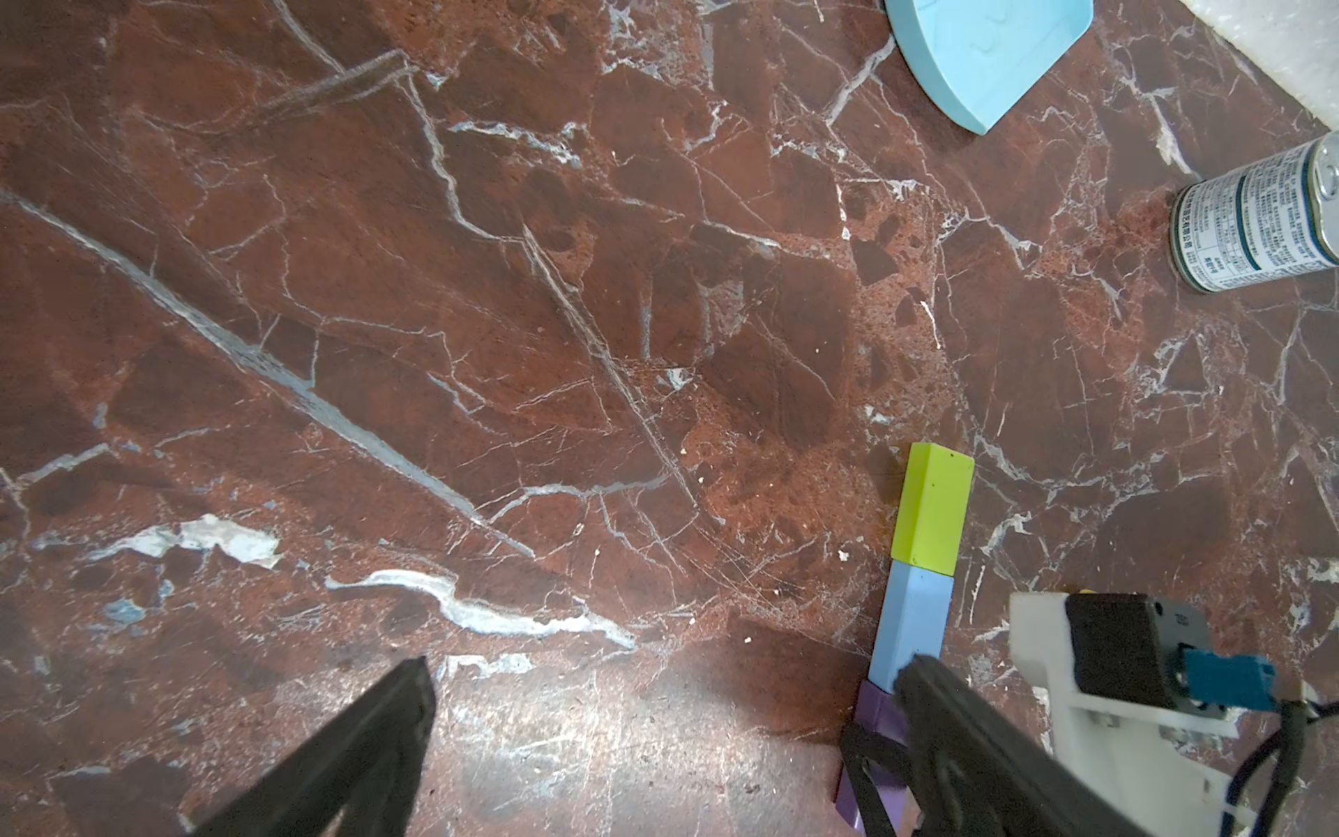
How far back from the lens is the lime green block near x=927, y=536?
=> around 24.1 cm
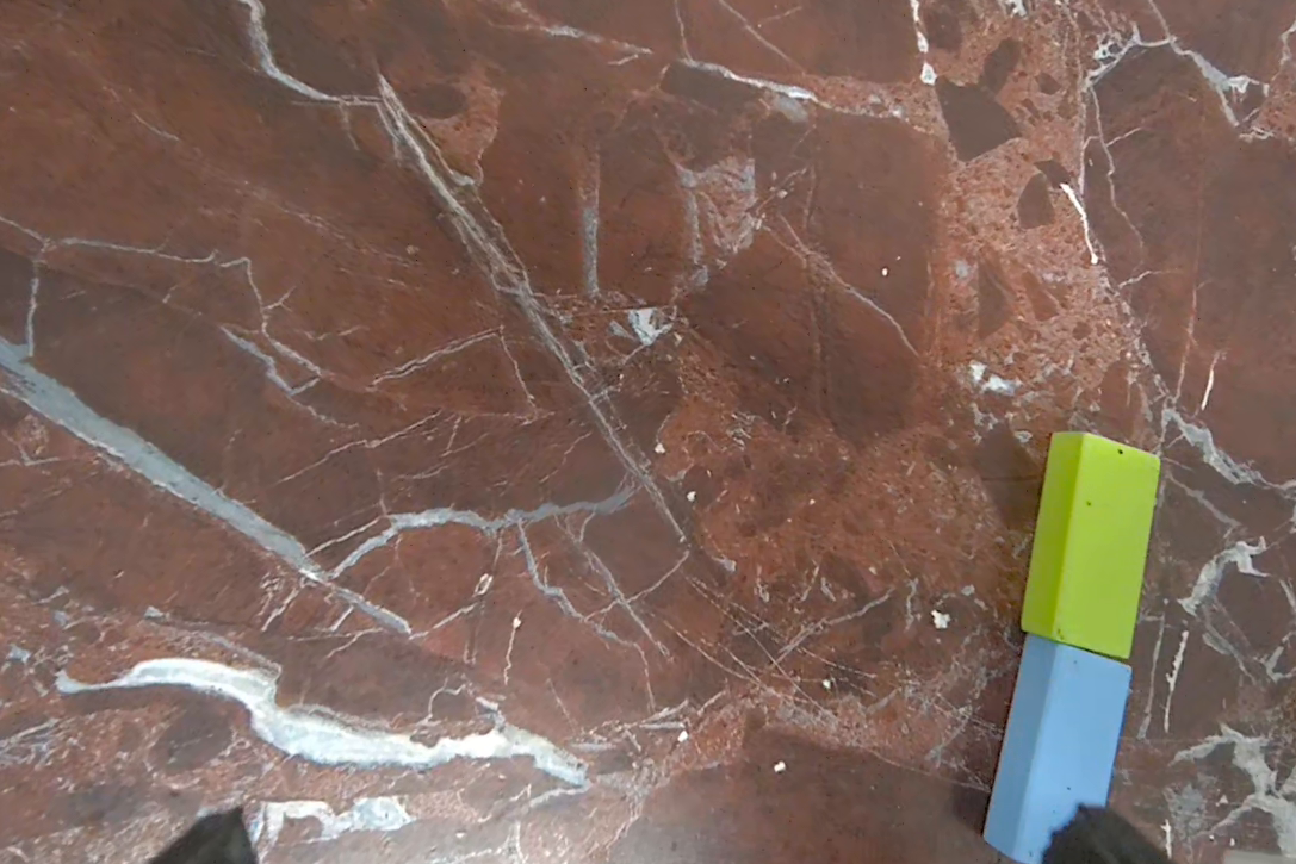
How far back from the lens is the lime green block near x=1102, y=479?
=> around 24.5 cm
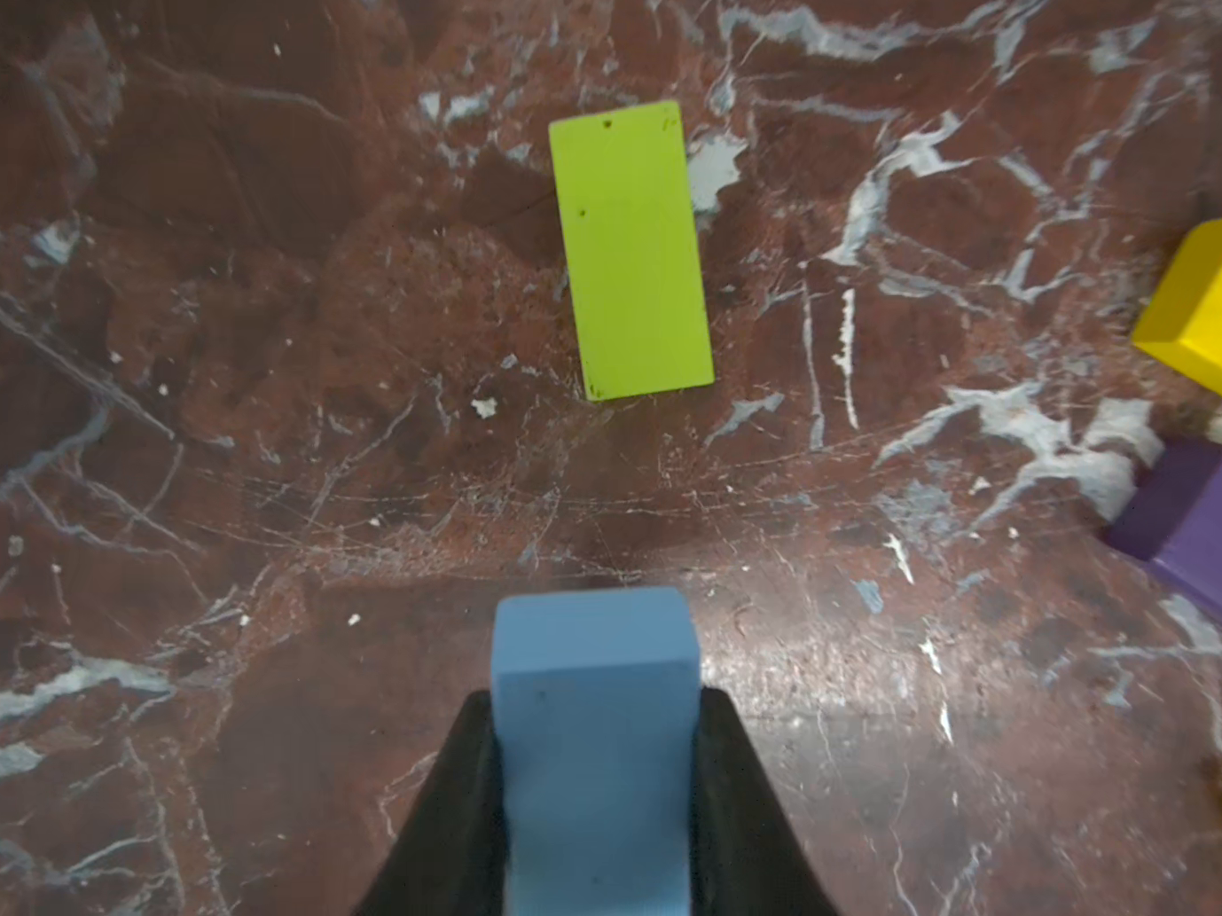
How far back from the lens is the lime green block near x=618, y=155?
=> around 13.4 cm
